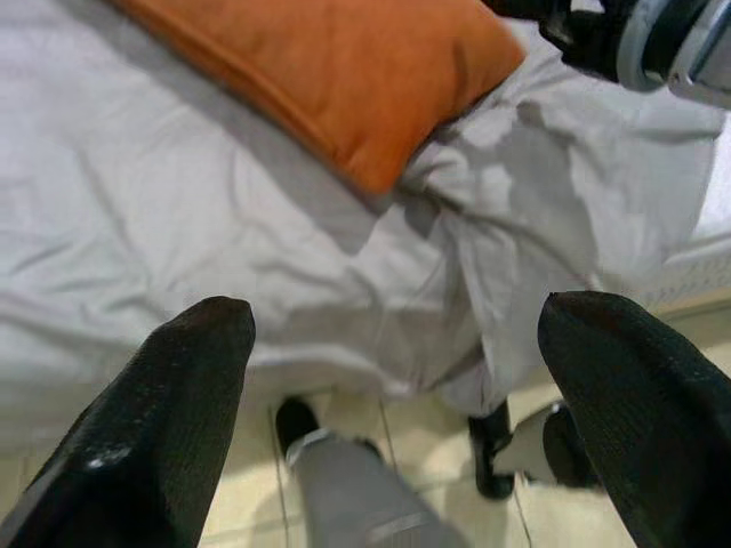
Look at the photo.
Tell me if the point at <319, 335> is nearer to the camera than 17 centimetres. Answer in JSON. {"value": false}
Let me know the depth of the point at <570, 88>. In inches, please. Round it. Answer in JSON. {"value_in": 17}
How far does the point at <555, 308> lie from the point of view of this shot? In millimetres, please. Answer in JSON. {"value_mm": 98}
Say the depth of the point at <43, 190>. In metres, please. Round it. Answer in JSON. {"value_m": 0.35}
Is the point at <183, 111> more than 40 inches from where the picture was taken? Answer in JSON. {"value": false}
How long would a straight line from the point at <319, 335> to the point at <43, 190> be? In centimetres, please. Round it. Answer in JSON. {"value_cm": 24}
